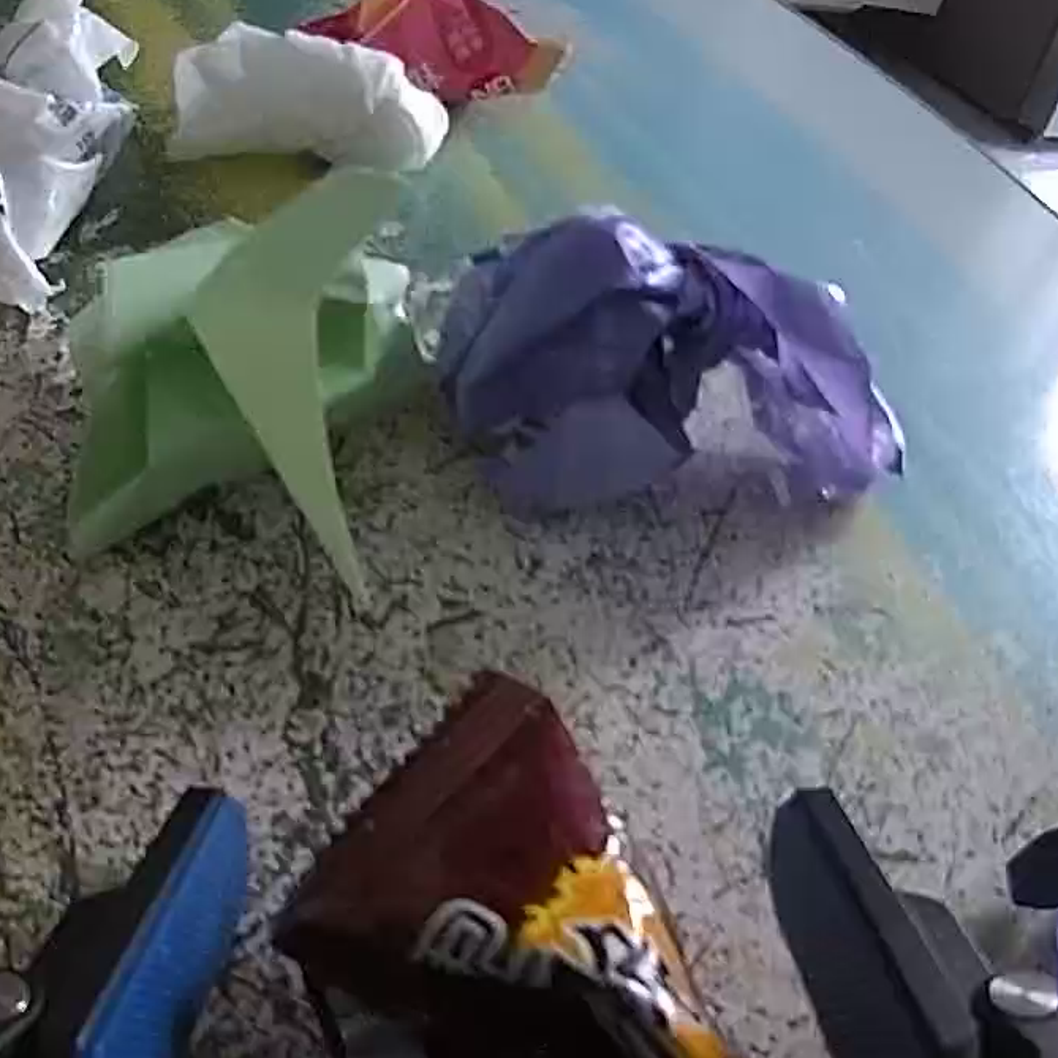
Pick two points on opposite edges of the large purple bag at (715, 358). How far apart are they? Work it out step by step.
Real span ≈ 7.3 cm
Endpoints: (435, 365), (867, 355)
Span in the image = sqrt((867 - 435)^2 + (365 - 355)^2) = 432 px
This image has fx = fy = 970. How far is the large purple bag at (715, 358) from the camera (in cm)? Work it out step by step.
Depth = focal length * real span / span in the image = 970 * 7.3 / 432 = 16.4 cm
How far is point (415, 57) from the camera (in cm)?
24.2
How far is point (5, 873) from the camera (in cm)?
11.5
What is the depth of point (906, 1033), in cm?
7.2
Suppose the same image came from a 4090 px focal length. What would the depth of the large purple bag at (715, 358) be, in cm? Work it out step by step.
Depth = focal length * real span / span in the image = 4090 * 7.3 / 432 = 69.1 cm
